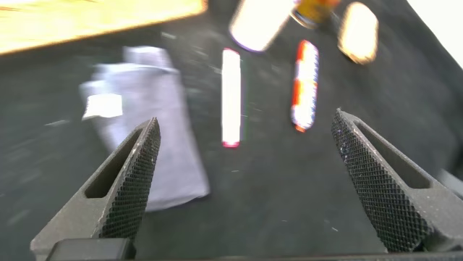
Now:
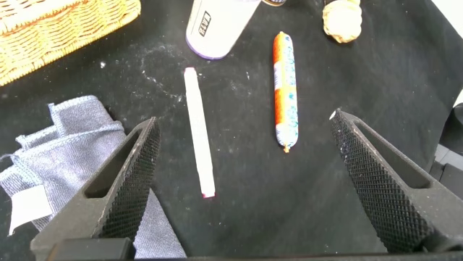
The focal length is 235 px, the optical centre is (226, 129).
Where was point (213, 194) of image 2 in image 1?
[235, 143]
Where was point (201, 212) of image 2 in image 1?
[222, 157]
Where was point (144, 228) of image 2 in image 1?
[180, 144]
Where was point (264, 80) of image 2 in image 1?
[289, 75]
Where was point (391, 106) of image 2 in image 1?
[399, 124]
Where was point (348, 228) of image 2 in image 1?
[348, 211]
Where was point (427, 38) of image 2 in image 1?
[440, 79]
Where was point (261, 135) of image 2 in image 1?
[280, 114]
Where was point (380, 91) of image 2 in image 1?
[390, 109]
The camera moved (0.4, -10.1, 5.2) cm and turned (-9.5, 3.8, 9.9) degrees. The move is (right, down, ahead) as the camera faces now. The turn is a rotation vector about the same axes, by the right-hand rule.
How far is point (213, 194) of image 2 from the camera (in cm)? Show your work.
Same point in image 1: (235, 143)
Lens distortion: small
With the camera's turn undone = (235, 143) rotated by (9.5, -3.8, -9.9) degrees = (218, 104)
Shift in y = 104 - 194 = -90 px
Pixels from centre = 104 - 129 = -25 px
Depth = (focal length · move down - pixels from centre · move ahead) / shift = (235 · (-10.1) - (-25) · 5.2) / (-90) = (-2373.5 - (-130)) / (-90) = -2243.5 / (-90) = 24.9 cm
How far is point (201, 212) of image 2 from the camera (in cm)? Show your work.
Same point in image 1: (222, 157)
Lens distortion: small
With the camera's turn undone = (222, 157) rotated by (9.5, -3.8, -9.9) degrees = (208, 120)
Shift in y = 120 - 212 = -92 px
Pixels from centre = 120 - 129 = -9 px
Depth = (focal length · move down - pixels from centre · move ahead) / shift = (235 · (-10.1) - (-9) · 5.2) / (-92) = (-2373.5 - (-46.8)) / (-92) = -2326.7 / (-92) = 25.3 cm
